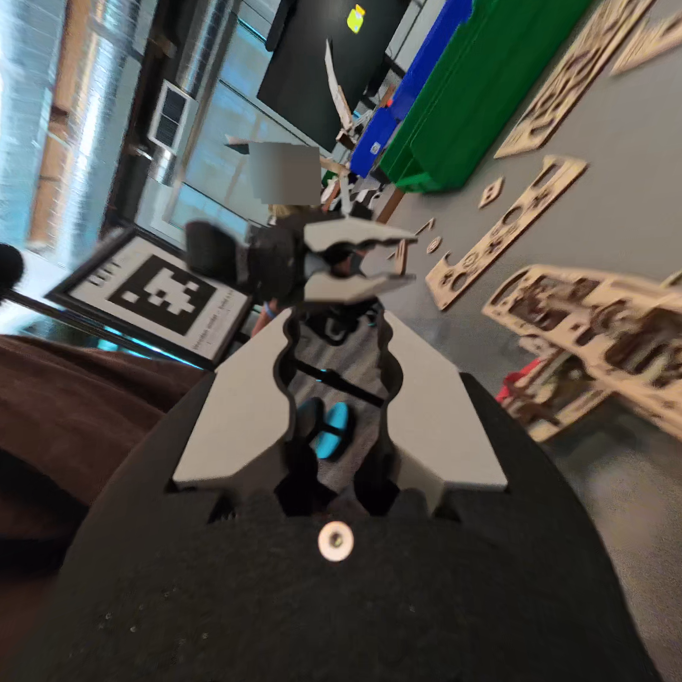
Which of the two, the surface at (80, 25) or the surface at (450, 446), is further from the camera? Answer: surface at (80, 25)
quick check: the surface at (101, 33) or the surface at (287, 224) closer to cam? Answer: surface at (287, 224)
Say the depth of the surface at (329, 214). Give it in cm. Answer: 26.0
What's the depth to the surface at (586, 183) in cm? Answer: 23.3
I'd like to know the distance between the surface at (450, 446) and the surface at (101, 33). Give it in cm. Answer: 383.8
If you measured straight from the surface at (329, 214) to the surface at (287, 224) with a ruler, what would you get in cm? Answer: 4.4
